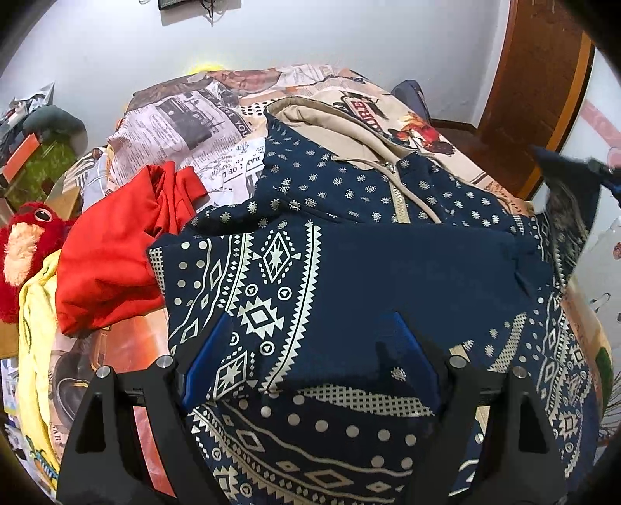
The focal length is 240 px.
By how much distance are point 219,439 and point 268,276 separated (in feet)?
0.479

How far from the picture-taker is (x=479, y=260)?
0.209 m

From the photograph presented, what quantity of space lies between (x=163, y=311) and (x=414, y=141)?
0.525 m

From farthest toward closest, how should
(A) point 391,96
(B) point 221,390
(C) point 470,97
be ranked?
1. (C) point 470,97
2. (A) point 391,96
3. (B) point 221,390

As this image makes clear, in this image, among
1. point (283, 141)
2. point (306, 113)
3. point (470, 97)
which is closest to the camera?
point (283, 141)

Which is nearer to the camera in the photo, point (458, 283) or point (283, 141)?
point (458, 283)

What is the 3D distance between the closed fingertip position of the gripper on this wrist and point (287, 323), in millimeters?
54

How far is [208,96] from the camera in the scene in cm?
42.0

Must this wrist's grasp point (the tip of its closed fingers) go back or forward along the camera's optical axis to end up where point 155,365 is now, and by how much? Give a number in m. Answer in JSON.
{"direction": "back", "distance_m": 0.066}

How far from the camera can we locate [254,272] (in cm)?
20.2

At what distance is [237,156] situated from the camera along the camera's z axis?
32.9cm

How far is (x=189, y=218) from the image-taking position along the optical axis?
0.256 metres

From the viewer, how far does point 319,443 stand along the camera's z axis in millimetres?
110

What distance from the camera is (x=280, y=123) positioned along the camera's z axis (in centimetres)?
33.7

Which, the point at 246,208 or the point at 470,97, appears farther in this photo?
the point at 470,97

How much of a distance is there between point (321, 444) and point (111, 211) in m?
0.349

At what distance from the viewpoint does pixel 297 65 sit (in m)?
0.530

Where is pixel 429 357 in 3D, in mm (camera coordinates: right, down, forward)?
(42, 38, 72)

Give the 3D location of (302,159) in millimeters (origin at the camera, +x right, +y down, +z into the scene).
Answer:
(-10, -110, 269)

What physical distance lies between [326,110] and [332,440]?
436 millimetres

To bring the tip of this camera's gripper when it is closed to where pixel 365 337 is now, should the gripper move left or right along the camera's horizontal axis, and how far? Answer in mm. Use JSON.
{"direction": "right", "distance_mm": 41}

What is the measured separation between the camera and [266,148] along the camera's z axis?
28.3cm

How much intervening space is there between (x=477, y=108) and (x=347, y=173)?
2.122 metres

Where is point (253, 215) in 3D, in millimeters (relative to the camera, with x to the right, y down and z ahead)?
(-55, -35, 221)

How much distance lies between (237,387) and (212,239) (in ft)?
0.422

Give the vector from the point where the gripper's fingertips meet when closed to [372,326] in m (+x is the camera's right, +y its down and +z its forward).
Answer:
(0.047, 0.023, 0.042)

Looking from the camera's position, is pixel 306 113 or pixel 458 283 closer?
pixel 458 283
